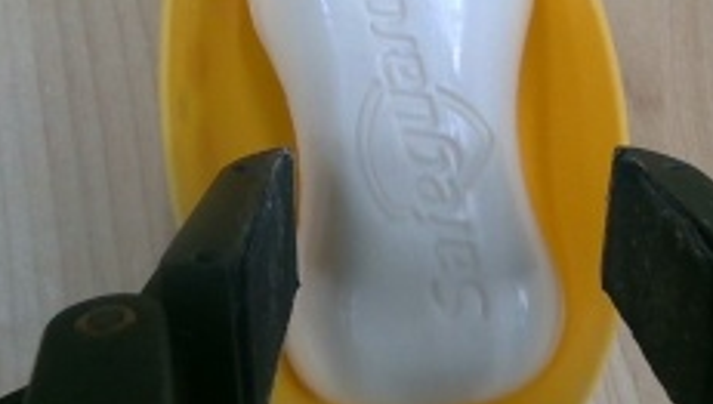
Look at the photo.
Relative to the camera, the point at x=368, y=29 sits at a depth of 0.10 metres.
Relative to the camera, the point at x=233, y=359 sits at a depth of 0.07 metres.
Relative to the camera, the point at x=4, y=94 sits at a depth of 0.16 metres.
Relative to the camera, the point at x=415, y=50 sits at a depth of 0.10 metres.
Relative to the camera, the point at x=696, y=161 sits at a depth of 0.17 metres.
